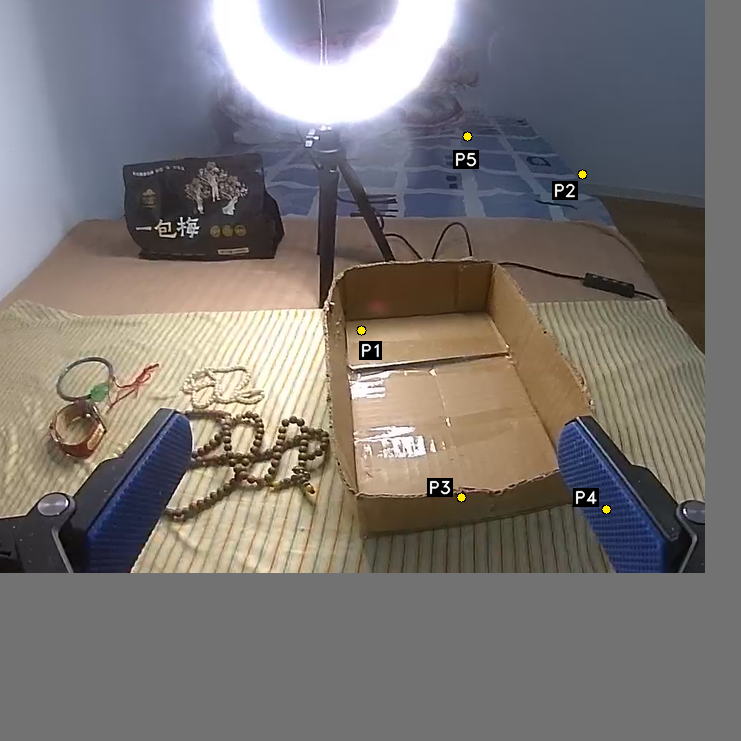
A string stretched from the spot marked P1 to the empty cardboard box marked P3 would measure 244 mm.
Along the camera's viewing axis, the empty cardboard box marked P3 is 225 mm out.
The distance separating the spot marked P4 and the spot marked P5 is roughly 1309 mm.
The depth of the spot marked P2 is 1640 mm.
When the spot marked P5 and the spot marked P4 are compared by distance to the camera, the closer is the spot marked P4.
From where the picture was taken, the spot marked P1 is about 452 mm away.
